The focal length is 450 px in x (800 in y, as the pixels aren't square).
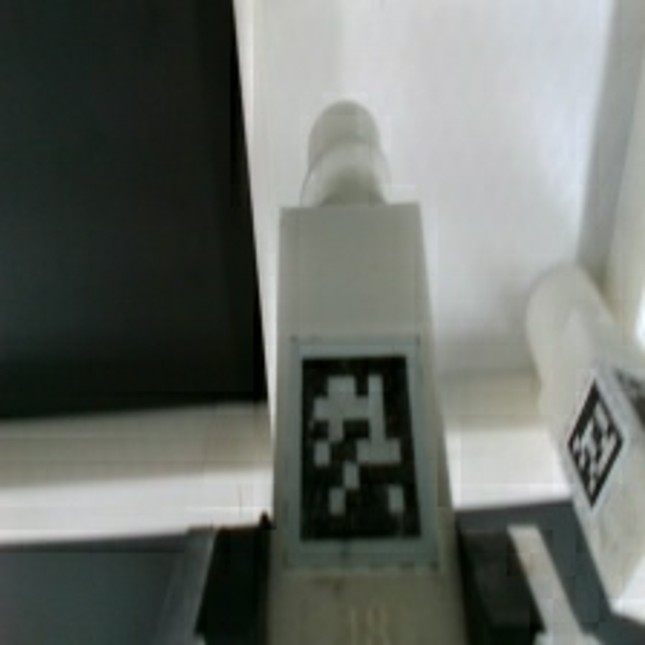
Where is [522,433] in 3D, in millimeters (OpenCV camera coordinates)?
(95, 32, 222)

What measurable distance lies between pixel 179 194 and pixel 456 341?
13.7cm

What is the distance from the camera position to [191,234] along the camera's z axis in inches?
8.25

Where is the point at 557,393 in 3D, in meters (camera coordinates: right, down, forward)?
(0.107, 0.020, 0.213)

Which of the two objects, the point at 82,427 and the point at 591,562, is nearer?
the point at 82,427

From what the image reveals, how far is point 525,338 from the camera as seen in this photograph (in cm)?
22.6

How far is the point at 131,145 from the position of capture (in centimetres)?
19.8

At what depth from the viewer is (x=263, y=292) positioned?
193 millimetres

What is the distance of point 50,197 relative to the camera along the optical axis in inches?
8.06

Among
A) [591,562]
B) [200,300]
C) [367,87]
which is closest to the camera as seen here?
[367,87]

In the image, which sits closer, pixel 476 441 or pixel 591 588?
pixel 476 441

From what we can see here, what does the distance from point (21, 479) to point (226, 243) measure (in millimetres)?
126

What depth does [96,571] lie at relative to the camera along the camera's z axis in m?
0.265

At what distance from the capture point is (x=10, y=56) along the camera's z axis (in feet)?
0.618

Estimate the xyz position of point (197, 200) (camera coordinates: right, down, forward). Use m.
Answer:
(-0.059, -0.030, 0.205)

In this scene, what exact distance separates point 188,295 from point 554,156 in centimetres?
17.0

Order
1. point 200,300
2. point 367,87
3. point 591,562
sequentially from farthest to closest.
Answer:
point 591,562 → point 200,300 → point 367,87

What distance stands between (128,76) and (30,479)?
0.419ft

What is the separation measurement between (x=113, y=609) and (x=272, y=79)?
20.5 centimetres

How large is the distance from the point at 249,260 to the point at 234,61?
51 millimetres

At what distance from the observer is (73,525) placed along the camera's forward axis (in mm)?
228

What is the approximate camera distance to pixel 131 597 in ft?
0.892
